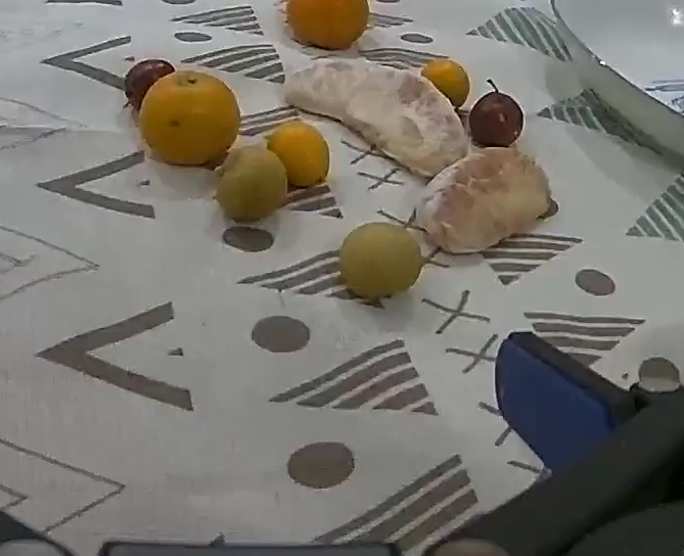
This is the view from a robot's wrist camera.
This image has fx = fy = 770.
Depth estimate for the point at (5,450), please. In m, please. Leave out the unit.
0.188
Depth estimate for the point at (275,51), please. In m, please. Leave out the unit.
0.361
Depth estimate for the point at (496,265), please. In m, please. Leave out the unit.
0.283
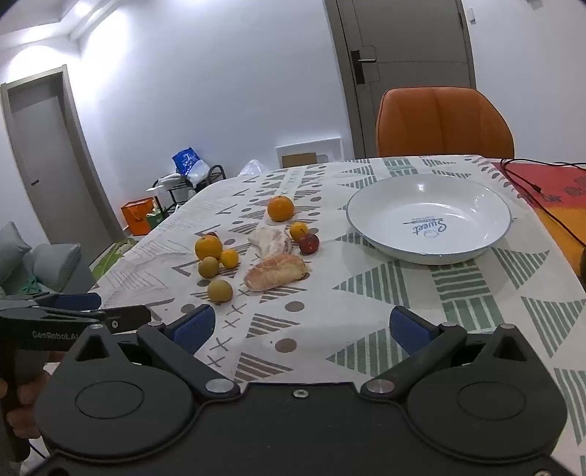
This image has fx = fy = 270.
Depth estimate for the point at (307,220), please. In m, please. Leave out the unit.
0.404
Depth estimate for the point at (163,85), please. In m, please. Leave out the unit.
1.702
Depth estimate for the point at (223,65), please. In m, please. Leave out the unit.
1.575
